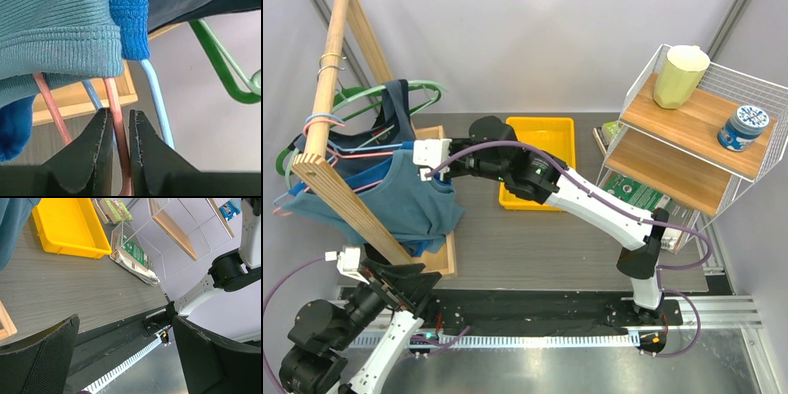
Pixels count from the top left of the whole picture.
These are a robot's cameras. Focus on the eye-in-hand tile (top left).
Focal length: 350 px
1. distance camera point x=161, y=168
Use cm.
8.2 cm.
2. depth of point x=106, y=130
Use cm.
The depth is 11.6 cm.
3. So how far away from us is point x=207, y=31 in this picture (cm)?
About 28.1 cm from the camera.
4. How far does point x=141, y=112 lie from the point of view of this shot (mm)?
Approximately 136 mm.
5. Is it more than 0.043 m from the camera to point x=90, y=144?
yes
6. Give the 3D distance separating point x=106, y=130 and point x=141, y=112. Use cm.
It comes to 2.4 cm.
